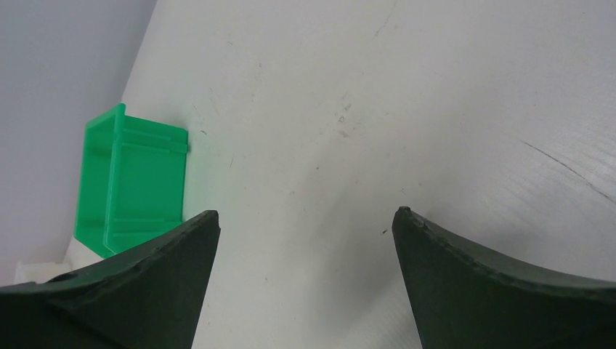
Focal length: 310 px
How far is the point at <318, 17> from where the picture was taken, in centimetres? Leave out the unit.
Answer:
25.8
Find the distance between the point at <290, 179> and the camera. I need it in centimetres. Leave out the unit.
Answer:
25.6
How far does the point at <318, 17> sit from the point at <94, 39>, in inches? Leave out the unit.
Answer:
17.5
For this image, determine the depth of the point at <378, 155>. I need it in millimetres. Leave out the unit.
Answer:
207
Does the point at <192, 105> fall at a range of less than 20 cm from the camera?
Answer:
nope
